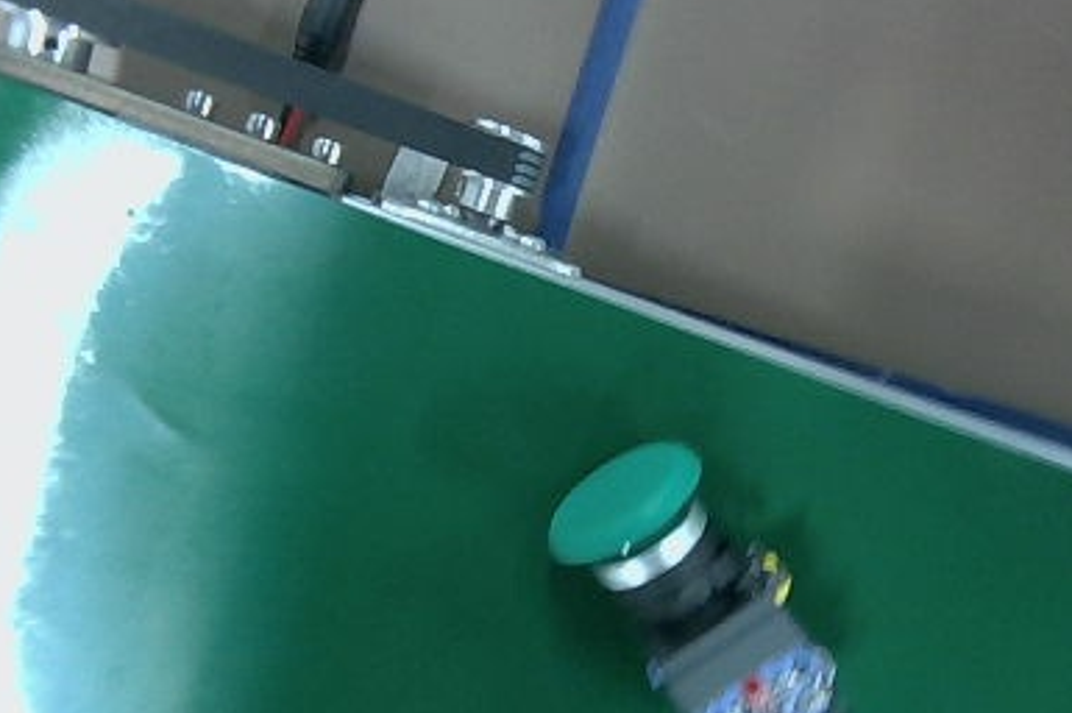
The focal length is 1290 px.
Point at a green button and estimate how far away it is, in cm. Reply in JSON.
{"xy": [619, 511], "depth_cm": 29.7}
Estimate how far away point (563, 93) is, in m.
0.354
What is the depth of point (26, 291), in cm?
28.1
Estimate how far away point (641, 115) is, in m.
0.358
